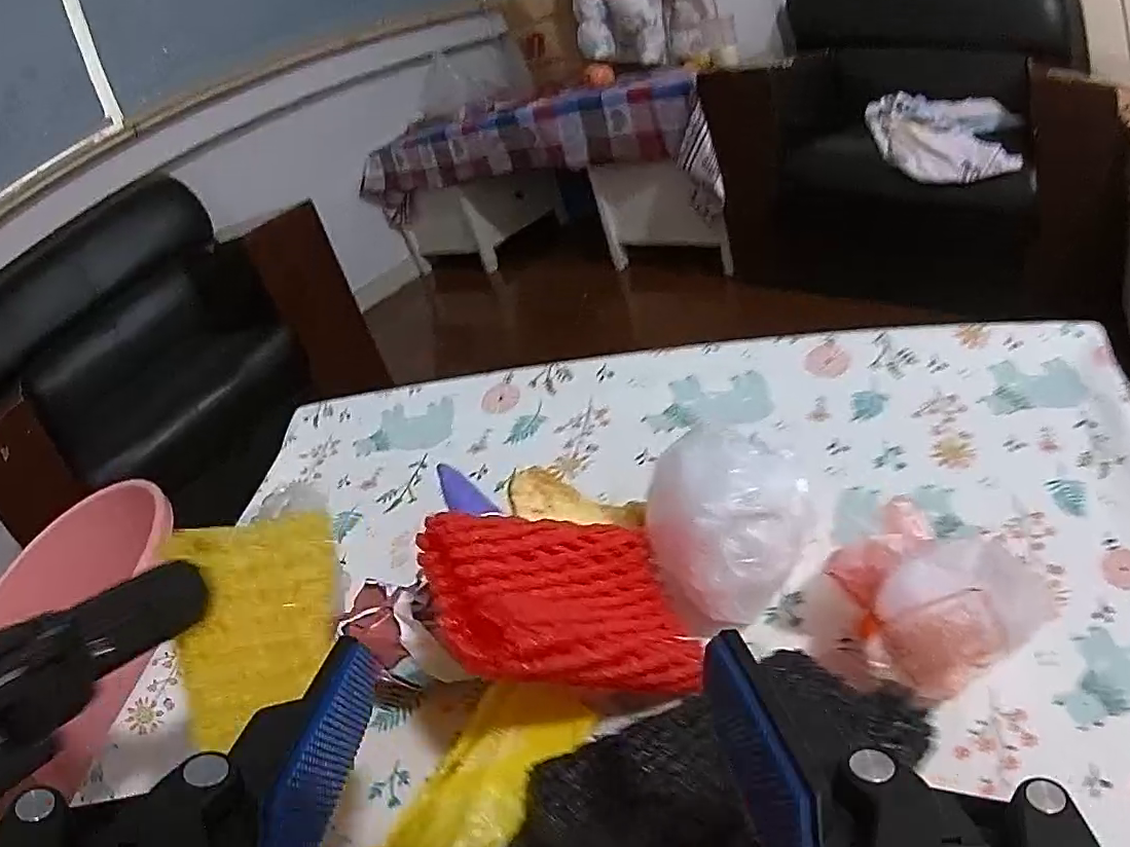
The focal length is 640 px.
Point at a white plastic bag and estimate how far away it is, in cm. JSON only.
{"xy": [732, 513], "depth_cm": 19.4}
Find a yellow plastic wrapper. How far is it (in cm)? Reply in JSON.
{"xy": [258, 648], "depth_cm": 15.8}
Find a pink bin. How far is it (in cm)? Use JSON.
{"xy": [110, 536], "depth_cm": 40.4}
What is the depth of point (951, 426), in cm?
25.0
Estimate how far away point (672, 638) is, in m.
0.191
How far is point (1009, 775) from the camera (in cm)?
13.6
